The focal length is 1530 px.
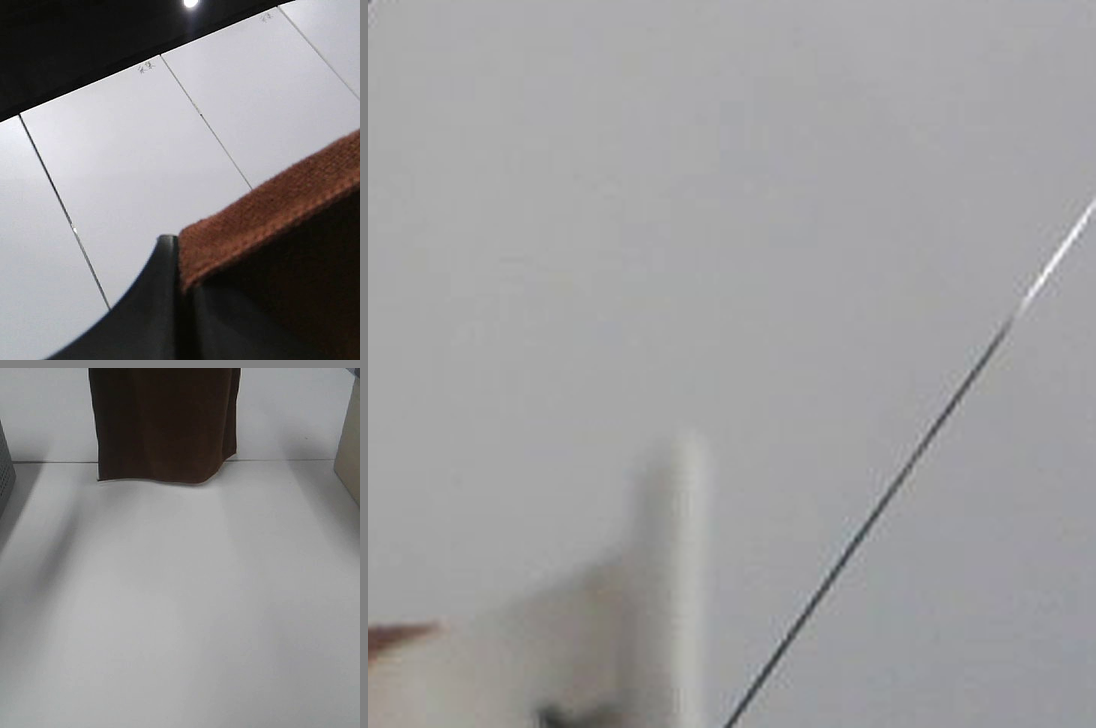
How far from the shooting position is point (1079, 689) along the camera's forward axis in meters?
0.736

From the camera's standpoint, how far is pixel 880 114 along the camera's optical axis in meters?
0.740

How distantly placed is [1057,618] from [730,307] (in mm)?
208

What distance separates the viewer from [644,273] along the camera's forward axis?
72.8 cm

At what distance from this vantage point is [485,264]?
72.3 centimetres

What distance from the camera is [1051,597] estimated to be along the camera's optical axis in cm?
73.6

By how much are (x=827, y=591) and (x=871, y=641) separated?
2.9 centimetres

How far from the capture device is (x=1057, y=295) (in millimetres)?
743

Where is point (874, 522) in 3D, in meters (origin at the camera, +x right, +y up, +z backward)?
(0.066, -0.074, -0.734)

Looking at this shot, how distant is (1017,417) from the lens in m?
0.739

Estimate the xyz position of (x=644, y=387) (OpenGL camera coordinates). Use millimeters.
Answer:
(-41, -11, -726)

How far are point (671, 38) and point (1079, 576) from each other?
31.5 cm

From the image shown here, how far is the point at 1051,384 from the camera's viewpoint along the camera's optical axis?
29.14 inches

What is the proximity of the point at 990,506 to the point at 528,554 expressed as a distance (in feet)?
0.710

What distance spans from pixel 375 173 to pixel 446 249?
0.166 feet

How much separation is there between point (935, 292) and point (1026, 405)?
0.220 ft

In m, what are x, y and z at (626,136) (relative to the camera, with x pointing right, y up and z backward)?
(-0.050, 0.109, -0.731)

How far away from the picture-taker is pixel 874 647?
728 mm
